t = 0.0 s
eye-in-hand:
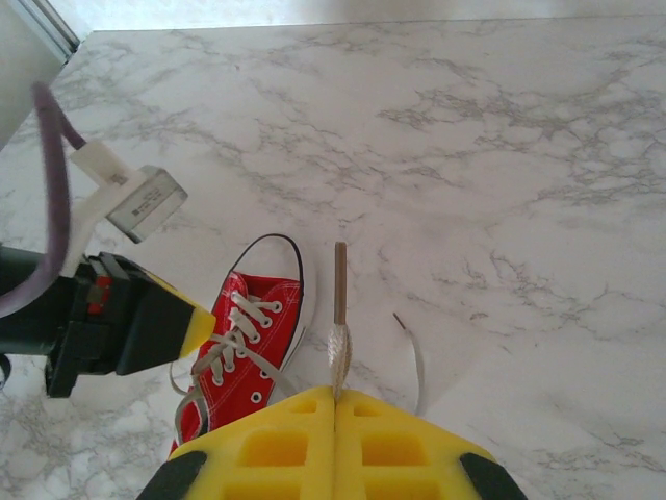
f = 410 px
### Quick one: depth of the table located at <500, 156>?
The table located at <500, 156> sits about 16.4 inches away.

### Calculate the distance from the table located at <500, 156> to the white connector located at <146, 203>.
Roughly 13.4 inches.

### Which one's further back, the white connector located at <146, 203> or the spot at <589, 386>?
The spot at <589, 386> is further.

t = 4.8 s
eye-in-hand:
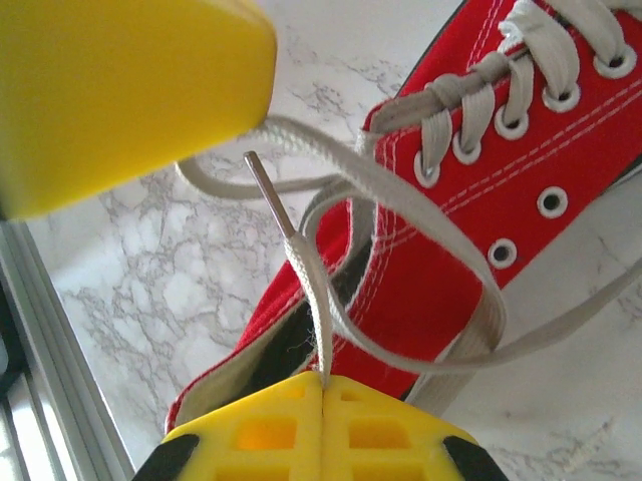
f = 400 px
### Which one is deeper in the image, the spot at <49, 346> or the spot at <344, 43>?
the spot at <49, 346>

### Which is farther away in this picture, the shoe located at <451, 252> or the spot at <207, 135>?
That would be the shoe located at <451, 252>.

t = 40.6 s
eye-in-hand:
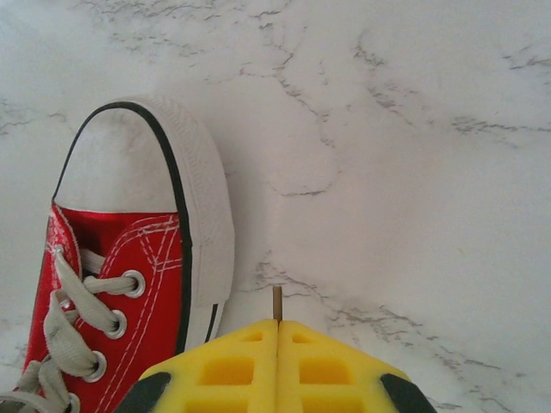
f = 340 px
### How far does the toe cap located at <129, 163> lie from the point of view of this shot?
Approximately 4.7 inches.

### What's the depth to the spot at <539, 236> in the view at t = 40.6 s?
Its depth is about 4.4 inches.

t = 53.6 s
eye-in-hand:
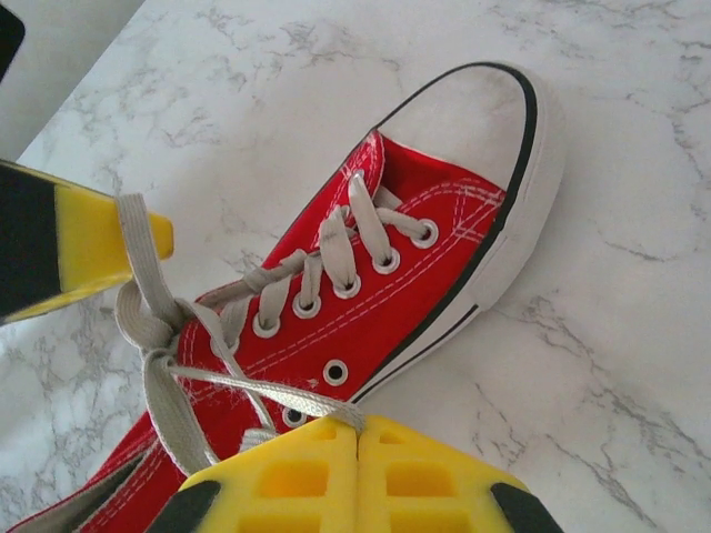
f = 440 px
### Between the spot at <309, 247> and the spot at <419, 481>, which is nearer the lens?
Should be the spot at <419, 481>.

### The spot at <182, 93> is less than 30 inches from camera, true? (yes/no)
yes

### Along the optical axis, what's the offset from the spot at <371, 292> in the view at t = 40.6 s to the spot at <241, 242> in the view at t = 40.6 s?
By about 0.9 inches.

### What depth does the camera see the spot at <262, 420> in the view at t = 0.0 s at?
Approximately 2.9 inches.

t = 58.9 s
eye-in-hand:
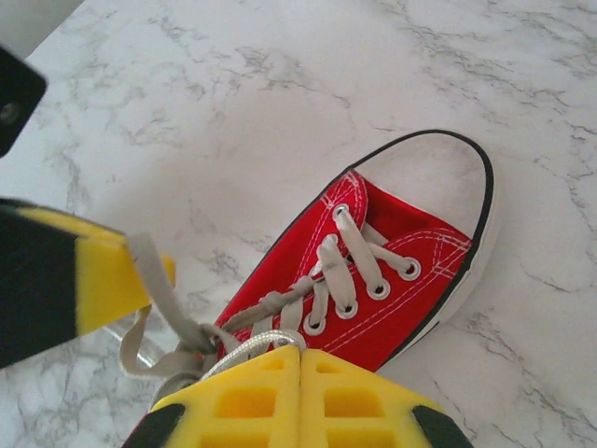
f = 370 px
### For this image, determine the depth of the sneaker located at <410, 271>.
Approximately 6.2 inches.

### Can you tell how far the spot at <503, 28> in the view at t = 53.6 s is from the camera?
The depth is 8.8 inches.

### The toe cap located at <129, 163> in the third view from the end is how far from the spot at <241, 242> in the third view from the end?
I'd say 2.2 inches.

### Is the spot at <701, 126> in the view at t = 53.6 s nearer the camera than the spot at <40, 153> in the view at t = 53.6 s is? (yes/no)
yes

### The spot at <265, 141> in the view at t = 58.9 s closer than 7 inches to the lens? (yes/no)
no

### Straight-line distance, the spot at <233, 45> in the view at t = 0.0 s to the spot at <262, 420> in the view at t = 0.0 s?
Looks like 25.2 inches.

